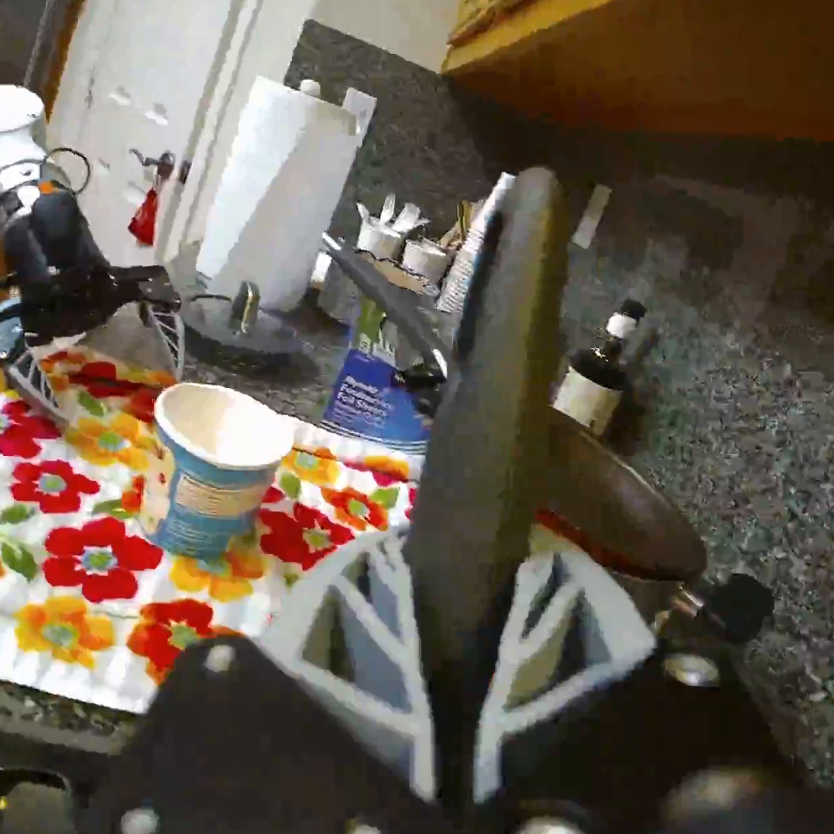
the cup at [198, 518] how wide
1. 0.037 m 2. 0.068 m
2
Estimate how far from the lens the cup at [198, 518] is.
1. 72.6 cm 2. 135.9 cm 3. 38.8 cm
3
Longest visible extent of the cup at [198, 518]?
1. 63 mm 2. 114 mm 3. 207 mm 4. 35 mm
2
